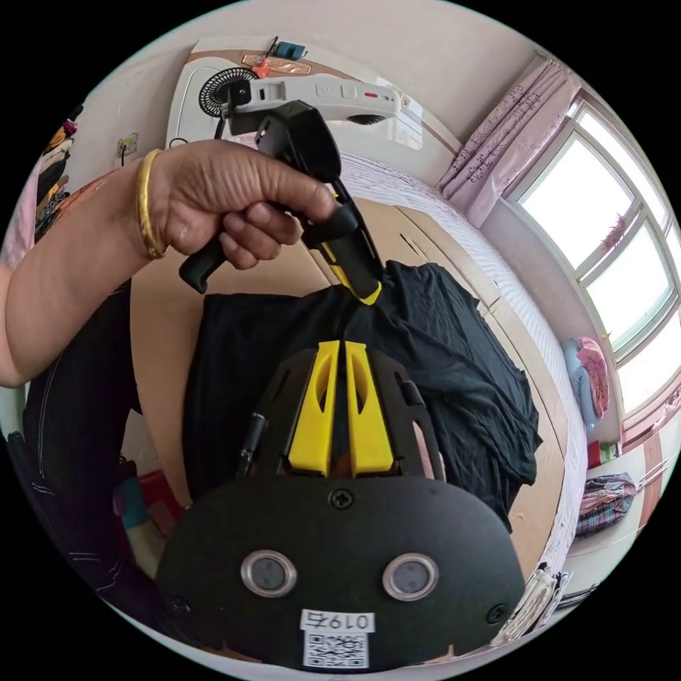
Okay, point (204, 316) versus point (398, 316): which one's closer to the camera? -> Looks like point (204, 316).
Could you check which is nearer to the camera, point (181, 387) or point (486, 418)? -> Point (181, 387).
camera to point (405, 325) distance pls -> The camera is 37.3 cm from point (405, 325).
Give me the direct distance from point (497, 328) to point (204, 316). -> About 92.9 cm apart.
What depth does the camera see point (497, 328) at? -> The camera is 66.5 cm from point (497, 328).
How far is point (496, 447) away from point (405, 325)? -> 34.2 cm or so.
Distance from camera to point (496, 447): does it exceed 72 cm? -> nope
